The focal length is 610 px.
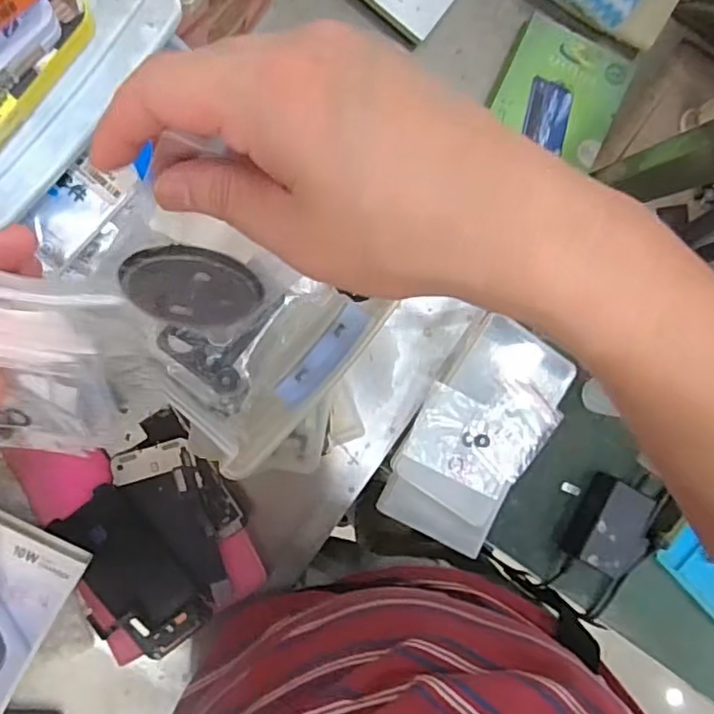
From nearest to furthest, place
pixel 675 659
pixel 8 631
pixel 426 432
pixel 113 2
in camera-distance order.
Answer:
pixel 113 2 → pixel 8 631 → pixel 426 432 → pixel 675 659

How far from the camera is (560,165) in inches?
6.77

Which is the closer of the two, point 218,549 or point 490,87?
point 218,549

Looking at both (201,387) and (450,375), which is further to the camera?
(450,375)

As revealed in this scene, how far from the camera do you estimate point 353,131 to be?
0.495ft

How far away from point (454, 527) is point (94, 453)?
12.50 inches

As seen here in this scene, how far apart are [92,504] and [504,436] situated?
1.164ft

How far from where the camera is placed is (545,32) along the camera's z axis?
54.1cm

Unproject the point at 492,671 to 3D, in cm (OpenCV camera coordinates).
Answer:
(6.9, 16.4, 33.2)

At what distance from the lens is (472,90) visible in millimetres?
555

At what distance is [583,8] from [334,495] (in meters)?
0.48

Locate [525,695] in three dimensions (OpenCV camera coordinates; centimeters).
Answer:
(8.5, 17.3, 32.8)

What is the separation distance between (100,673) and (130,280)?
420mm

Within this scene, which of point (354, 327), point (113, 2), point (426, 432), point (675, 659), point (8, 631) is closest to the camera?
point (113, 2)

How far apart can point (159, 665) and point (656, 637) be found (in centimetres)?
46.5

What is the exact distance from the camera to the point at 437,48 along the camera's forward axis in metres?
0.55

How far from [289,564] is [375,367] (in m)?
0.19

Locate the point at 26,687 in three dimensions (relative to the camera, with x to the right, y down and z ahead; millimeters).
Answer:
(-273, 272, 487)

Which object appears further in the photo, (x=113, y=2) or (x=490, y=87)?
(x=490, y=87)

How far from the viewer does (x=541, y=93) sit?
543mm

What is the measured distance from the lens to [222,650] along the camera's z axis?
47.2 cm

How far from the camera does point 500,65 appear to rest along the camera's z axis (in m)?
0.55

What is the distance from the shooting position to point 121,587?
48.3 centimetres
